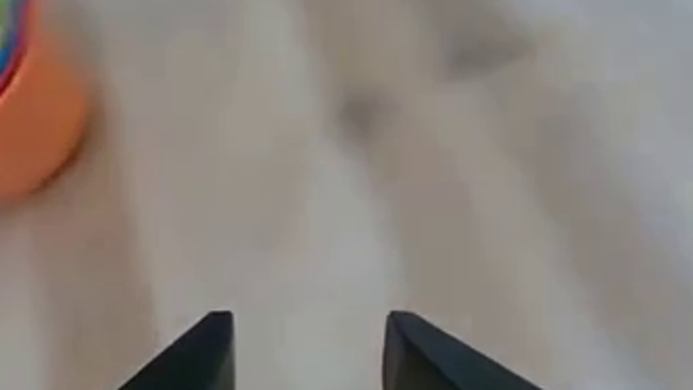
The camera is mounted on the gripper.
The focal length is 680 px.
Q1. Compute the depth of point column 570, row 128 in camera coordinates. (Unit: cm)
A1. 24.8 cm.

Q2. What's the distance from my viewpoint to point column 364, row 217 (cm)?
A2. Point column 364, row 217 sits about 24.6 cm away.

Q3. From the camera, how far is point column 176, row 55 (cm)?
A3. It's roughly 30.2 cm from the lens.

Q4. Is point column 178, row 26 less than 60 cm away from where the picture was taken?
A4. yep

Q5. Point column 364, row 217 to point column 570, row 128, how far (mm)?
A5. About 77 mm apart.

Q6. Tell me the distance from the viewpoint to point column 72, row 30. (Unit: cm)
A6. About 32.5 cm.

